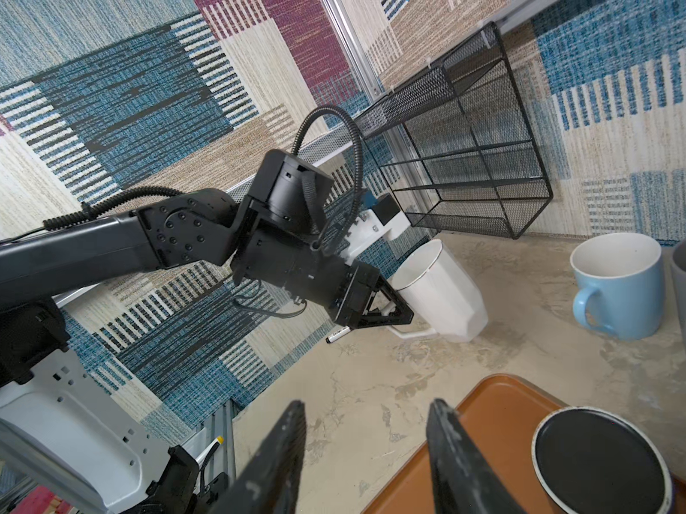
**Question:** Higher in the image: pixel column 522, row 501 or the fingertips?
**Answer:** the fingertips

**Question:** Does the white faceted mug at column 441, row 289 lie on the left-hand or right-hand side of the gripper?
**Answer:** right

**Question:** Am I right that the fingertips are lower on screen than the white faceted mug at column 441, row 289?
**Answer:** yes

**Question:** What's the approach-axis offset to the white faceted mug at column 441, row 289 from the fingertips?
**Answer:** ~21.6 cm

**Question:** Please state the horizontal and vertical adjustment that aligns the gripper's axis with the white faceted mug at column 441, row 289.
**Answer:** 8.9 cm right, then 9.6 cm down

